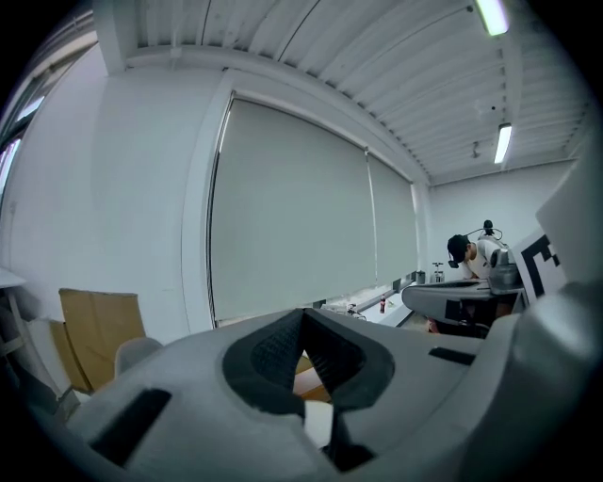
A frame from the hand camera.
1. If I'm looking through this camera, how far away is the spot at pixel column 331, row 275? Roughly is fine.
Roughly 50 in
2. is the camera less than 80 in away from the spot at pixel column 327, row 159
Yes
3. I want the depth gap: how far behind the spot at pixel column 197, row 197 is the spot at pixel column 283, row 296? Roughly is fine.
Roughly 17 in
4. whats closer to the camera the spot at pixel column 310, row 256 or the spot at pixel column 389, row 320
The spot at pixel column 310, row 256
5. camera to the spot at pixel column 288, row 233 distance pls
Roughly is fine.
Roughly 42 in
